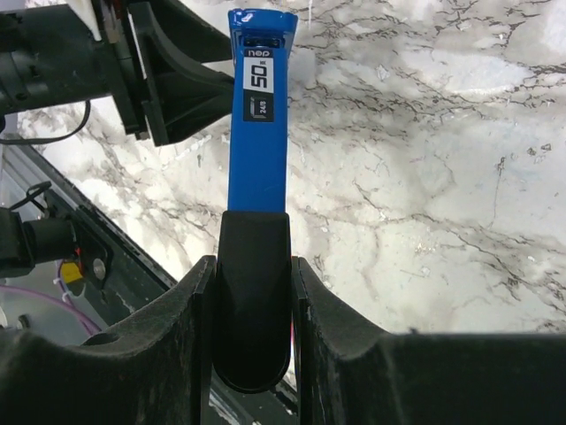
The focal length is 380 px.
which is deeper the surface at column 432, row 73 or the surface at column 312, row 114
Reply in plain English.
Comparing the surface at column 312, row 114 and the surface at column 432, row 73, the more distant object is the surface at column 312, row 114.
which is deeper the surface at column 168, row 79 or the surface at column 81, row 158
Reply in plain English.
Comparing the surface at column 81, row 158 and the surface at column 168, row 79, the more distant object is the surface at column 81, row 158.
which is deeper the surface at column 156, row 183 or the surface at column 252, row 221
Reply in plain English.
Comparing the surface at column 252, row 221 and the surface at column 156, row 183, the more distant object is the surface at column 156, row 183.
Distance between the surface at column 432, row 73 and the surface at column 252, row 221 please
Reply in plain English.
The 3D distance between the surface at column 432, row 73 and the surface at column 252, row 221 comes to 17.9 cm.
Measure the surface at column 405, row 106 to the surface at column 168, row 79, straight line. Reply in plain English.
The distance from the surface at column 405, row 106 to the surface at column 168, row 79 is 15.8 cm.
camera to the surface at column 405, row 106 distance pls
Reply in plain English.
Seen from the camera, the surface at column 405, row 106 lies at a depth of 26.4 cm.
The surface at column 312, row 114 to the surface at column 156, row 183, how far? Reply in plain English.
In the real scene, the surface at column 312, row 114 and the surface at column 156, row 183 are separated by 21.7 cm, point to point.
